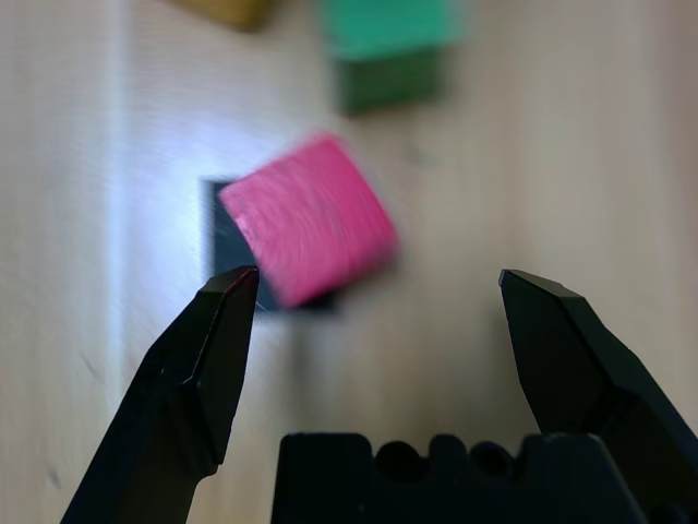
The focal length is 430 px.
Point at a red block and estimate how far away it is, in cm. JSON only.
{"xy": [310, 229], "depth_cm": 13.2}
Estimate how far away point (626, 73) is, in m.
0.17
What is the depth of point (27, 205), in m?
0.17
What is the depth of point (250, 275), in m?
0.12
